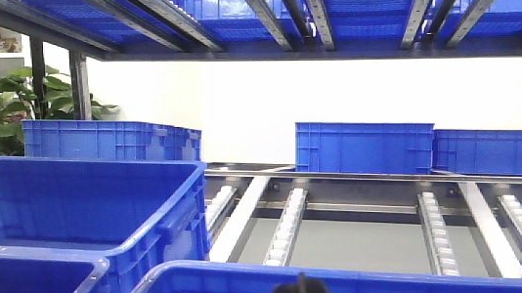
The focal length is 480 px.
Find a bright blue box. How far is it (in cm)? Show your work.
Location: (332, 147)
Edge pixels: (296, 148), (431, 148)
Span in the image = 431 - 296 = 135 px
Real span ≈ 41.7 cm
Depth = focal length * real span / span in the image = 480 * 41.7 / 135 = 148.3 cm
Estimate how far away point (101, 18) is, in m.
1.77
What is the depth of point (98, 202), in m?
0.87
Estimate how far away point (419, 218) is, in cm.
110.7
